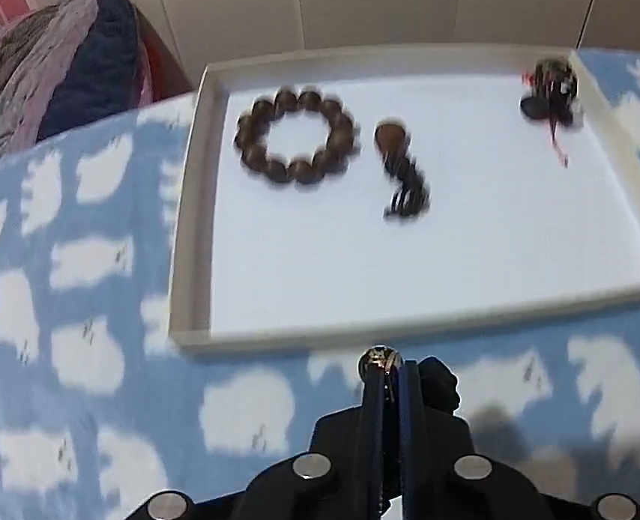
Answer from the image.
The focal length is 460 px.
Question: Find the depth of point <338, 278>.
Answer: ~29.5 cm

Question: Tell me the distance from the viewpoint to point <313, 345>.
Answer: ~26.7 cm

Question: What is the distance between the camera and point <191, 302>?
Answer: ~28.4 cm

Question: Find the distance between point <191, 302> and point <133, 134>.
Answer: ~18.8 cm

